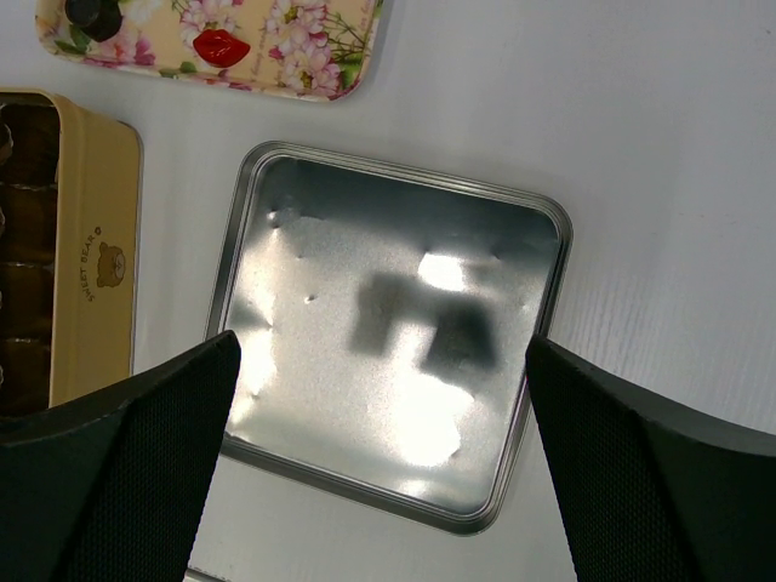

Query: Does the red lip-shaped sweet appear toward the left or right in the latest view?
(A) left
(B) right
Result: A
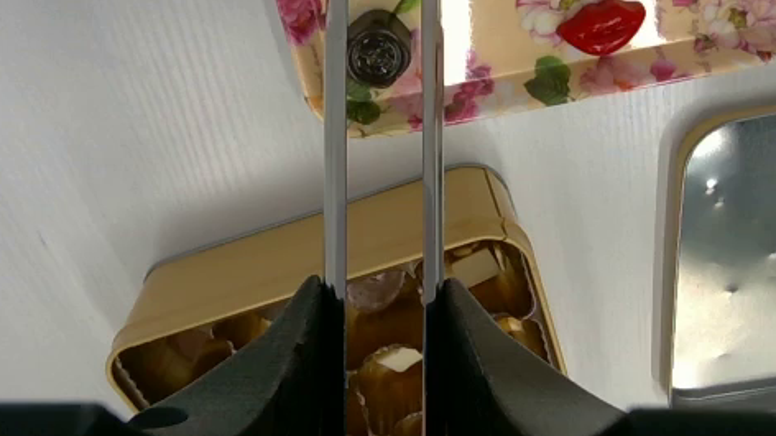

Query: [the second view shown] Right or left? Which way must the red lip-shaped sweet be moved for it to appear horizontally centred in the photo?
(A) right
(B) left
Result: B
